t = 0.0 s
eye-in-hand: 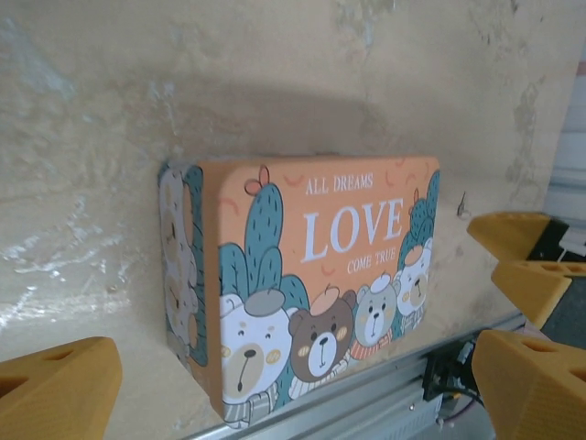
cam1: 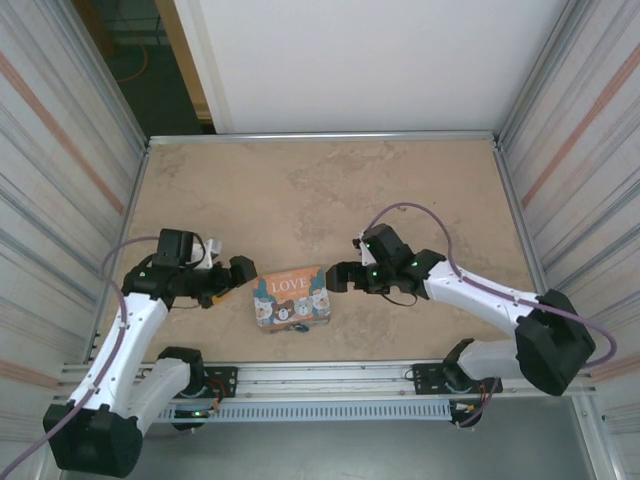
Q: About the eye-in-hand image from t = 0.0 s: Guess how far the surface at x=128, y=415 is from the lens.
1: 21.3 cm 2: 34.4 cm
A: 1
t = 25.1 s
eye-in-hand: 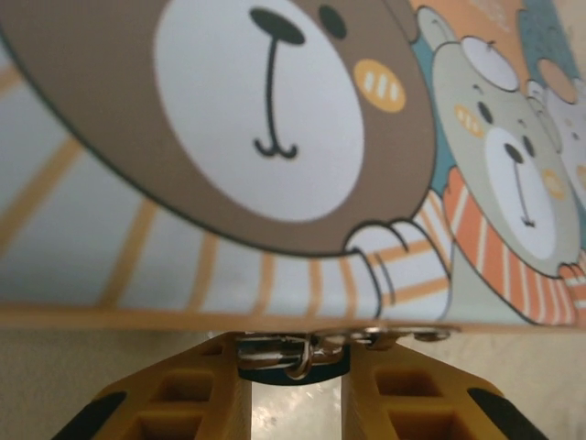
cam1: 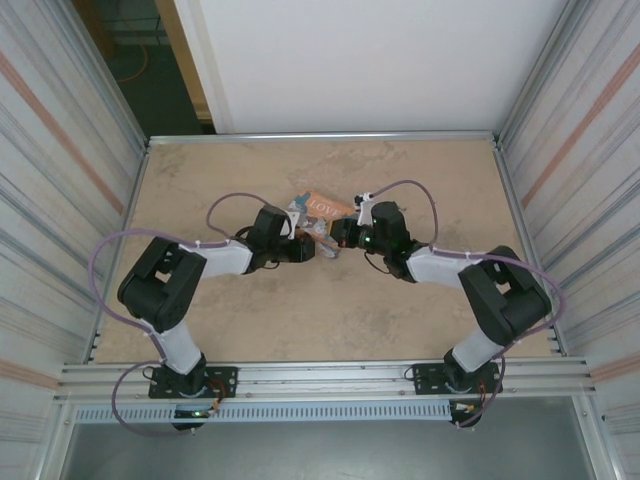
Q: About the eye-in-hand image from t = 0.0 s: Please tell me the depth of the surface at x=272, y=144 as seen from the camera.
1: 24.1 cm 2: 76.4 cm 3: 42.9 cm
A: 1
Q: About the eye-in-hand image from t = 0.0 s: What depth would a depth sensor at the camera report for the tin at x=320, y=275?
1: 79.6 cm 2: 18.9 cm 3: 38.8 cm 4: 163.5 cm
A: 2
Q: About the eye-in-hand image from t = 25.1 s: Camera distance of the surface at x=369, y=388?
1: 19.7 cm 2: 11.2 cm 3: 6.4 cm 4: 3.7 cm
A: 3
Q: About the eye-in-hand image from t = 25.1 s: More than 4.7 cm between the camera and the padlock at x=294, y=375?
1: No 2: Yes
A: 2
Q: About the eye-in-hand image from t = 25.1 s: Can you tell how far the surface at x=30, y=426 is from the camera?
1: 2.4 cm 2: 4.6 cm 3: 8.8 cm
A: 3
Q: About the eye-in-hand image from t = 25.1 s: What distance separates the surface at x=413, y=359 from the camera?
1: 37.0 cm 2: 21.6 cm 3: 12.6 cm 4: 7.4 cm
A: 4
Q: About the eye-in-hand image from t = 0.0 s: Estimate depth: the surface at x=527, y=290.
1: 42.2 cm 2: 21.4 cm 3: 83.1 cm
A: 2
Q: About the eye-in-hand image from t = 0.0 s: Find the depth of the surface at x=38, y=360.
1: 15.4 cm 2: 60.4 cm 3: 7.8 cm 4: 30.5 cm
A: 3
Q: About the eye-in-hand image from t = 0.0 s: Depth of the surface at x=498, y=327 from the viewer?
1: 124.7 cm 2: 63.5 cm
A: 2
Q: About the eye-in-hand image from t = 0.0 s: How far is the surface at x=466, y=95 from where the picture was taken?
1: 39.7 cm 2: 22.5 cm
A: 1
